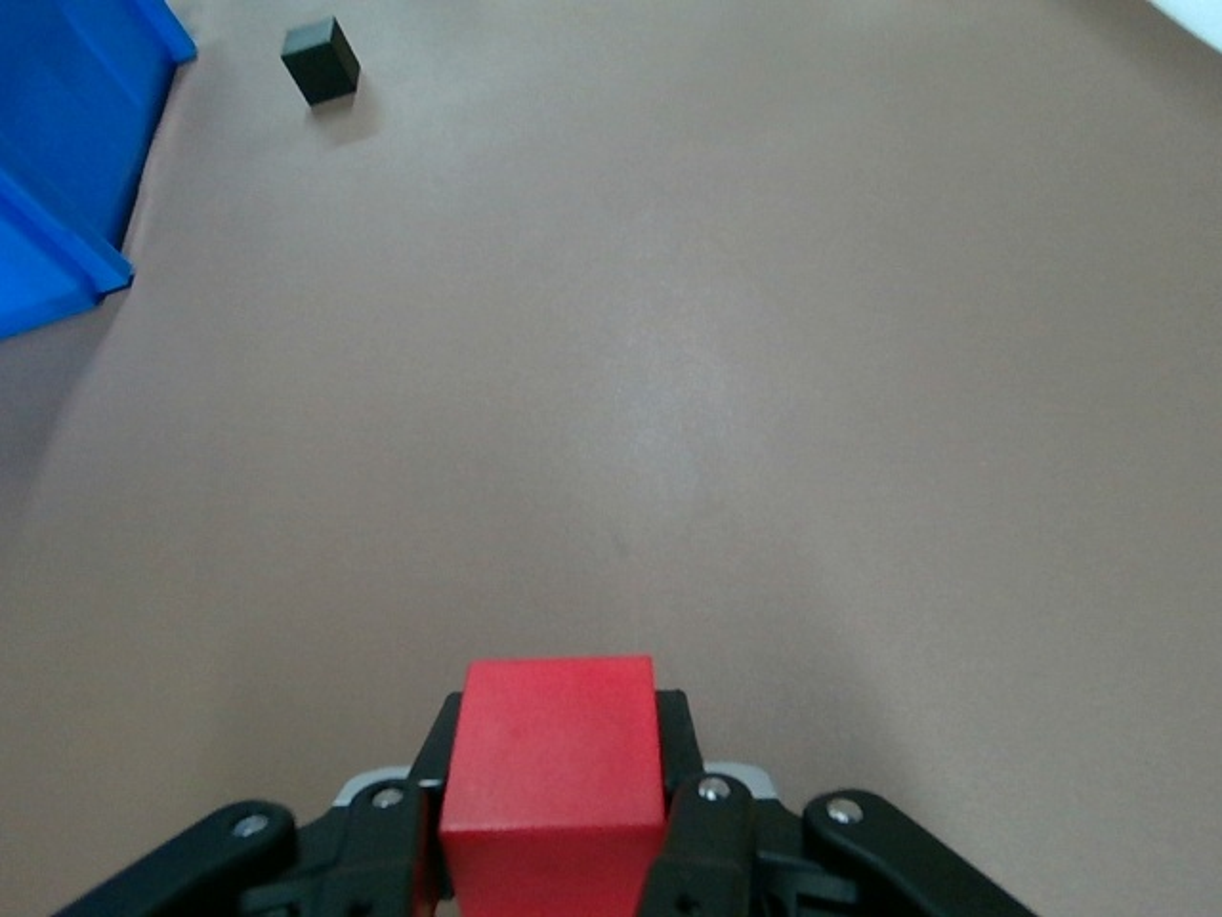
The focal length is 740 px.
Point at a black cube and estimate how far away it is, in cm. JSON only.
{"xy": [319, 58], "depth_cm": 47.4}
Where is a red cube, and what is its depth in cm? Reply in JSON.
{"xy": [554, 810], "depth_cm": 11.3}
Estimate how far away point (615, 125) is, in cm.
40.4
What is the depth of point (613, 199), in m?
0.369
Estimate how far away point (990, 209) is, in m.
0.309
